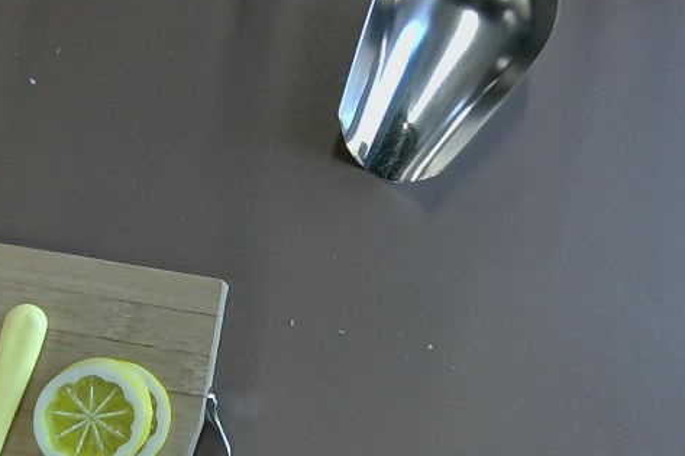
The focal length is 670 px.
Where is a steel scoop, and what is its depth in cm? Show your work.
Pixel: (443, 61)
Opposite edges: (361, 34), (516, 84)
Span in the image = √((516 - 361)² + (84 - 34)²) = 163 px
Actual span ≈ 8.9 cm
Distance from the camera = focal length · actual span / span in the image = 670 · 8.9 / 163 = 36.6 cm
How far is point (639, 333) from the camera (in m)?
0.390
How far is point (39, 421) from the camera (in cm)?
34.6
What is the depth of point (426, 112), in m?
0.373
